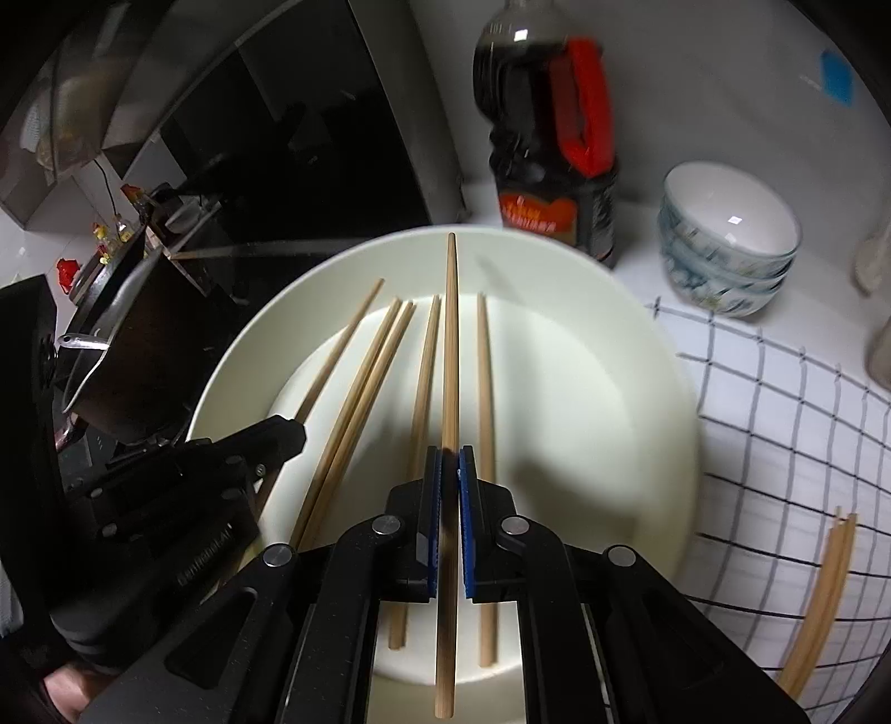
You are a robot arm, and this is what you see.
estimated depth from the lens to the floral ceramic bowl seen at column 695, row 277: 18.9 centimetres.
